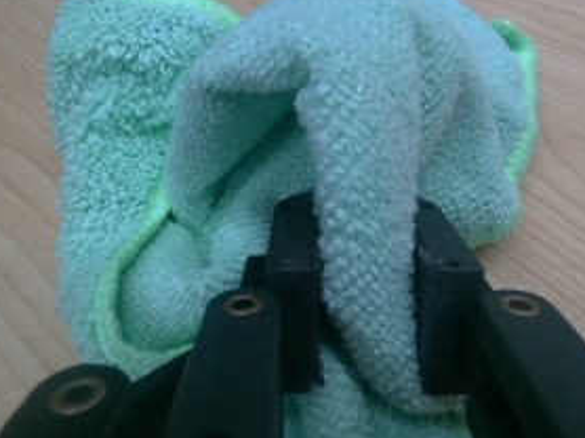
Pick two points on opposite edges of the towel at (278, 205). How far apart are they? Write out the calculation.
Actual size ≈ 9.9 cm
Edge pixels: (59, 205), (518, 205)
Size in pixels = 518 − 59 = 459 px
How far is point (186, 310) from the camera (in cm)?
9.0
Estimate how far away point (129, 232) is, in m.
0.095
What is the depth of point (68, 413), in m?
0.052
